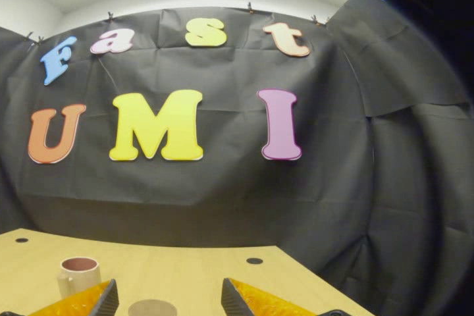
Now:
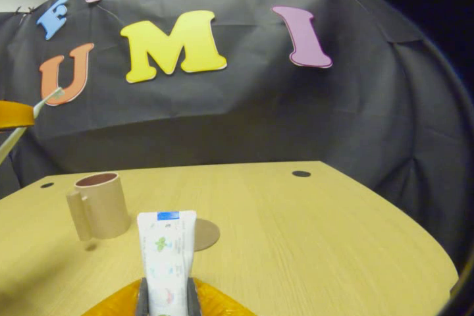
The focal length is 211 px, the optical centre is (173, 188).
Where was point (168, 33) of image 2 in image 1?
[155, 112]
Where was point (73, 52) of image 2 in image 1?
[65, 110]
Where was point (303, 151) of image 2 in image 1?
[260, 238]
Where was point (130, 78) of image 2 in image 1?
[112, 154]
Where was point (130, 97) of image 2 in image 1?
[110, 174]
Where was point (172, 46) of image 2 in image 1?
[156, 128]
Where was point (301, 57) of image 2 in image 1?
[272, 150]
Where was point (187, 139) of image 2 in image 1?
[155, 222]
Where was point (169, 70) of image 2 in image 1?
[150, 154]
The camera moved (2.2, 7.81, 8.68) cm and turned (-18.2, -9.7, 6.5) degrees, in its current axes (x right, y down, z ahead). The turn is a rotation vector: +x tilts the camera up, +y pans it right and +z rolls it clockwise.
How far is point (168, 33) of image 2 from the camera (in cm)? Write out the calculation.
Same point in image 1: (155, 112)
Lens distortion: too large to triangulate
Depth ≈ 55.1 cm
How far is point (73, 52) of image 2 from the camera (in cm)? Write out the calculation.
Same point in image 1: (65, 110)
Lens distortion: too large to triangulate
Depth ≈ 64.8 cm
